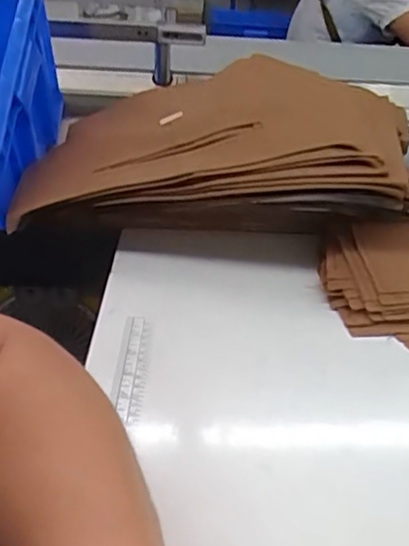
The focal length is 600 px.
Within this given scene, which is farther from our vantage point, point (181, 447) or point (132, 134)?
point (132, 134)

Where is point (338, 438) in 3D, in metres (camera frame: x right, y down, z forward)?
(0.120, 0.148, 0.526)

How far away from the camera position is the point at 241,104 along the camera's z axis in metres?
0.638

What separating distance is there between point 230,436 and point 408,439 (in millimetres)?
163

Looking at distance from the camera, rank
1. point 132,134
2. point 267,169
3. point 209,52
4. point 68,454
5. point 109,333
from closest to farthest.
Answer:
point 68,454 → point 109,333 → point 267,169 → point 132,134 → point 209,52

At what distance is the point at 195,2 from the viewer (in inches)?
48.37

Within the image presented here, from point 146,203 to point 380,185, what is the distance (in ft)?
0.715

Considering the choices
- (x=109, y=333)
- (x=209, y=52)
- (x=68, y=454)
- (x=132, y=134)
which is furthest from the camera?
(x=209, y=52)

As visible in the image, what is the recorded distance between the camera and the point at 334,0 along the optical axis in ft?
6.336

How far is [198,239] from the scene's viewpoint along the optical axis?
0.679m

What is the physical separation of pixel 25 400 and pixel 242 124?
40.9 cm

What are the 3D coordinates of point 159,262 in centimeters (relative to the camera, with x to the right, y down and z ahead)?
(-4.2, -0.9, 57.4)

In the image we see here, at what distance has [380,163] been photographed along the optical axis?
0.550 metres

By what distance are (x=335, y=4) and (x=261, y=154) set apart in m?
1.571

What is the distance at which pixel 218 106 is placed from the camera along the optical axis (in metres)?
0.660

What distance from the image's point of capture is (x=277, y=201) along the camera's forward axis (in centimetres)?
61.2

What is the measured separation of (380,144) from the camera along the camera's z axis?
56.0cm

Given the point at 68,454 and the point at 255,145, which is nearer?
the point at 68,454

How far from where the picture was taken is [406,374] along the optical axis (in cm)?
48.6

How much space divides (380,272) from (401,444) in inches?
6.01

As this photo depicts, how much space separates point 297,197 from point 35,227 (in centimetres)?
31.5

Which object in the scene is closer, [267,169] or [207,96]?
[267,169]

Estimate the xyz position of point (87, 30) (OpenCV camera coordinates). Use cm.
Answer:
(-17.1, -35.4, 94.4)
